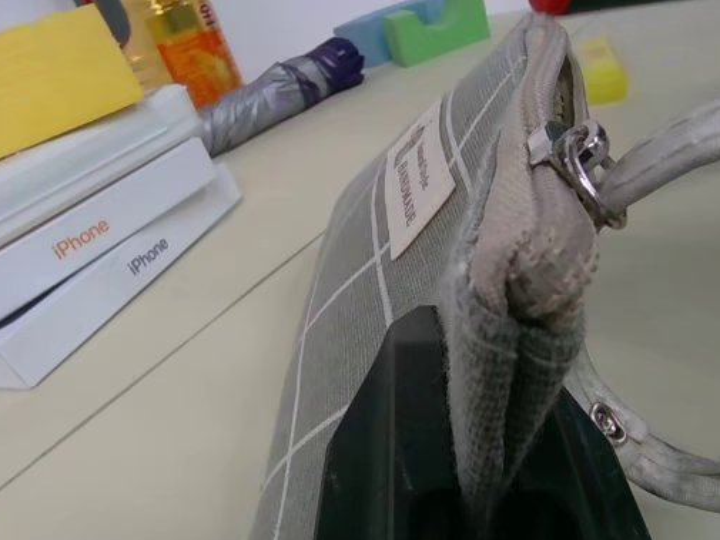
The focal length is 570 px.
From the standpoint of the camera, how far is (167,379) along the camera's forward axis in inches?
9.14

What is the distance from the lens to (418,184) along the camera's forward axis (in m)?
0.145

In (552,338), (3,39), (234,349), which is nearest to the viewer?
(552,338)

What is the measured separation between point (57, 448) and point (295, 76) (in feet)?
1.342

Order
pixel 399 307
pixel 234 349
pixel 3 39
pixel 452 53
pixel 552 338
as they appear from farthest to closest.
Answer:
pixel 452 53
pixel 3 39
pixel 234 349
pixel 399 307
pixel 552 338

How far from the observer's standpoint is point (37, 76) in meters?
0.287

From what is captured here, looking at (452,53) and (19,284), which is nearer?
(19,284)

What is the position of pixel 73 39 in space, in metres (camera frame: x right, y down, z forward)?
(-0.145, -0.117, 0.293)

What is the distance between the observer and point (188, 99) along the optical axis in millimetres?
342

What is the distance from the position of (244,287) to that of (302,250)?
1.40 inches

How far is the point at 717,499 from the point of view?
85 millimetres

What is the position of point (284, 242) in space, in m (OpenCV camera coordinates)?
(-0.041, -0.015, 0.309)

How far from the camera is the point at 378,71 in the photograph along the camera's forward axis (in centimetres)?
60.9

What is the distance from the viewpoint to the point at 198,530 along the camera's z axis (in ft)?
0.508

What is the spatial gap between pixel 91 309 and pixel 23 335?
34 mm

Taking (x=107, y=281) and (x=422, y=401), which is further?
(x=107, y=281)

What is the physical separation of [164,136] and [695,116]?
307 millimetres

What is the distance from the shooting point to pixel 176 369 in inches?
9.30

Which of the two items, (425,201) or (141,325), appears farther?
(141,325)

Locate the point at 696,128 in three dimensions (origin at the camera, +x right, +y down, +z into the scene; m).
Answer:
(0.039, -0.017, 0.063)

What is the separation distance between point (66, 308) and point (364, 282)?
0.658 feet

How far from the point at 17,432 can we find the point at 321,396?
0.170 m

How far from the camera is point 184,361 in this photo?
0.240 metres
